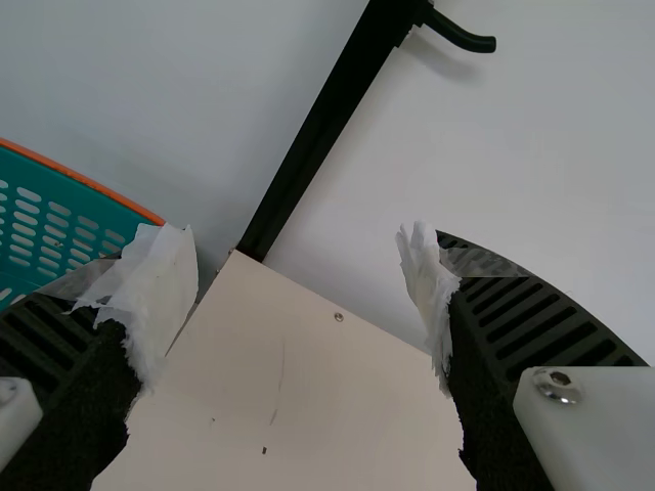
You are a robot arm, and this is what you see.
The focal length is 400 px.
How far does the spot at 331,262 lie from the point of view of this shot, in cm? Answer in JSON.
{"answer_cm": 59.9}
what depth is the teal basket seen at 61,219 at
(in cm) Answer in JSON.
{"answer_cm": 48.4}
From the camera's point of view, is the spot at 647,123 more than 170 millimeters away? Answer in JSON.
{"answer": true}
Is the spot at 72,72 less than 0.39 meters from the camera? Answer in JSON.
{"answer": false}
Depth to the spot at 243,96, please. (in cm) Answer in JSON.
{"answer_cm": 47.3}
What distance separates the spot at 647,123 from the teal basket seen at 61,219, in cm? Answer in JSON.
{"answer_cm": 67.1}
